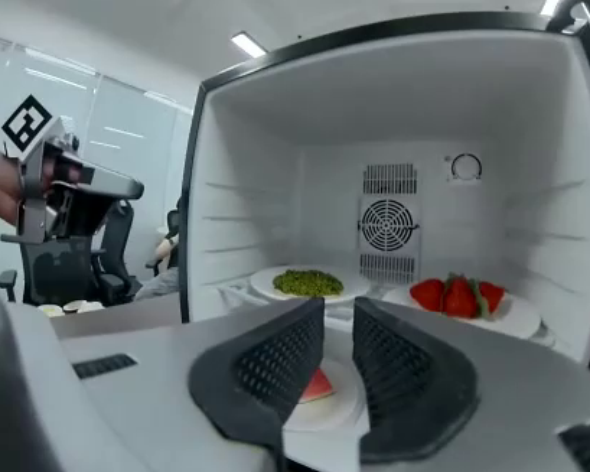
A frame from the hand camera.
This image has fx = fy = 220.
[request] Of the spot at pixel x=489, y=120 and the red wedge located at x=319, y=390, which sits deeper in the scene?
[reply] red wedge located at x=319, y=390
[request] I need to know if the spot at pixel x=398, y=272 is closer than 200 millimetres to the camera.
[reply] Nope
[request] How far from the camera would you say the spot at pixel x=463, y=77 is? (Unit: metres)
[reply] 0.120
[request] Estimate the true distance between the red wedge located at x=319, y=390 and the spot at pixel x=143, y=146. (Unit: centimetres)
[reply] 314.7
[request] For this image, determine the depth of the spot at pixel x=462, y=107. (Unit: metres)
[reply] 0.165
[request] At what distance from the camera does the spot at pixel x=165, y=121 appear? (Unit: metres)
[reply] 2.563
